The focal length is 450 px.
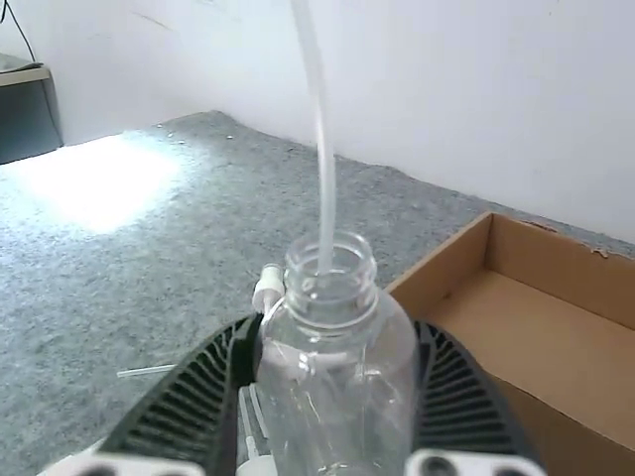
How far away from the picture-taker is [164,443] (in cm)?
8.3

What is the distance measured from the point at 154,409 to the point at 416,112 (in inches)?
19.45

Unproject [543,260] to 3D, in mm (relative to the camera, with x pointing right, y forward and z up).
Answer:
(178, 349, -19)

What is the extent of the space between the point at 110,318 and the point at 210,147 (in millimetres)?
336

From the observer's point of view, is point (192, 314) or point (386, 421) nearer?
point (386, 421)

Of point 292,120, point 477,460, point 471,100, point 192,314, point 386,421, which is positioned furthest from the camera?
point 292,120

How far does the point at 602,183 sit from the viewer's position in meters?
0.429

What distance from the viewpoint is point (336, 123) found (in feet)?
2.027

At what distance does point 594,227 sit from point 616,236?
20 mm

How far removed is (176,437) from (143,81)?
945mm

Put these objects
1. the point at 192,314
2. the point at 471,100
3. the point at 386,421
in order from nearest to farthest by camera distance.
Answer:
the point at 386,421, the point at 192,314, the point at 471,100

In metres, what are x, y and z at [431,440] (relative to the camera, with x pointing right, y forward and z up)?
(0.022, 0.083, -0.038)

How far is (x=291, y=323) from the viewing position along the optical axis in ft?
0.356

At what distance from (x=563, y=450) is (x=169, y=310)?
265 millimetres

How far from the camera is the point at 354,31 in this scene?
52.6cm

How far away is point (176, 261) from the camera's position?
1.276ft

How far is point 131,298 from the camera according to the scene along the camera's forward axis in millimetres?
351

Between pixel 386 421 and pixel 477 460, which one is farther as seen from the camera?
pixel 386 421

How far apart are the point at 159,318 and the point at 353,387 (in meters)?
0.260

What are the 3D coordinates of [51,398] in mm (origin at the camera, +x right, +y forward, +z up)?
(-158, 272, -98)

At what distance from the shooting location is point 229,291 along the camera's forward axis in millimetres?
352

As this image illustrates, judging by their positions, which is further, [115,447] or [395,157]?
[395,157]

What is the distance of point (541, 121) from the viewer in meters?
0.436
